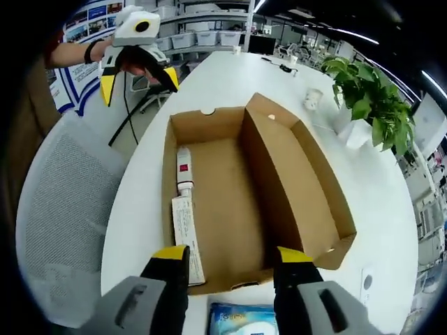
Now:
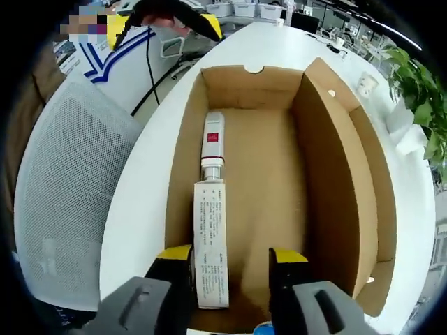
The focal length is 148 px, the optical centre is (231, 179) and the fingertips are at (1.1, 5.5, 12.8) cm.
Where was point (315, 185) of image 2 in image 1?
[262, 190]
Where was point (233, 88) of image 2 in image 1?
[194, 128]
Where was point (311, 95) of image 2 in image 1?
[251, 125]
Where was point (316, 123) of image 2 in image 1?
[256, 145]
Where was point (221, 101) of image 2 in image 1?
[187, 139]
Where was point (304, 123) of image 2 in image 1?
[249, 146]
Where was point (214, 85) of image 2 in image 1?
[181, 128]
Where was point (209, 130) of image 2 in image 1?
[180, 163]
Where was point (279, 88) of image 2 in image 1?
[229, 123]
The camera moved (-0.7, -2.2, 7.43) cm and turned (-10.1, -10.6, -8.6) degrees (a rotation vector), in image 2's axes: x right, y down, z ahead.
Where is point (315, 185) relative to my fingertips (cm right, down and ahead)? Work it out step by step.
In image 1: (262, 190)
Lens distortion: too large to triangulate
Estimated depth ≈ 16.6 cm
Right of the camera ≈ 10.6 cm
Down from the camera ≈ 0.8 cm
From the fingertips = (right, down, depth) - fingertips = (10.6, 0.8, 16.6) - (1.1, 5.5, 12.8) = (9.5, -4.7, 3.8) cm
Between the fingers? no
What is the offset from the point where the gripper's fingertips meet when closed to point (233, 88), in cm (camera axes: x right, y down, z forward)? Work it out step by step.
In image 1: (194, 128)
Lens distortion: too large to triangulate
Estimated depth ≈ 19.3 cm
Right of the camera ≈ 0.3 cm
Down from the camera ≈ -13.8 cm
From the fingertips = (right, down, depth) - fingertips = (0.3, -13.8, 19.3) - (1.1, 5.5, 12.8) = (-0.8, -19.3, 6.5) cm
Between the fingers? no
